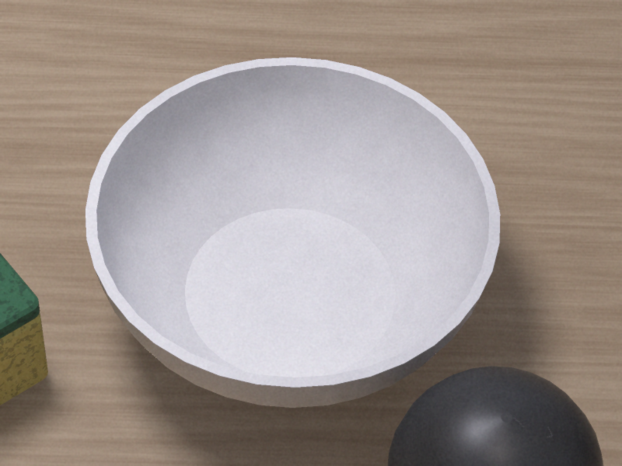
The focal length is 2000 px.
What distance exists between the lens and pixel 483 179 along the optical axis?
21.88 inches

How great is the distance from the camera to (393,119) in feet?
1.908

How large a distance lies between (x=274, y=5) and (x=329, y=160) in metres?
0.080

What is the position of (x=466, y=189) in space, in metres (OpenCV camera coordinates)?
(0.044, -0.012, 0.566)

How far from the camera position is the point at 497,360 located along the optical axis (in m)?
0.570

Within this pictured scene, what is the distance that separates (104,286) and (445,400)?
0.097 metres

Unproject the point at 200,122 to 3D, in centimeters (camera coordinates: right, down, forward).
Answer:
(-3.2, -3.2, 58.2)

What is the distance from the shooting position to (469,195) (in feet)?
1.852

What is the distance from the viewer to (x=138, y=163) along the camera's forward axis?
0.571 metres

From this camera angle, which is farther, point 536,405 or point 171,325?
point 171,325

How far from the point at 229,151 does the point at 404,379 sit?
86 mm

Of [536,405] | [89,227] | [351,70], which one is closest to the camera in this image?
[536,405]

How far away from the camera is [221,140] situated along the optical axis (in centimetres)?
58.8

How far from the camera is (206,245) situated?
58.6 cm

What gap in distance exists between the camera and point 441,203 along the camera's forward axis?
0.576 m

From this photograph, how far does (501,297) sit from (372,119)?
0.210ft
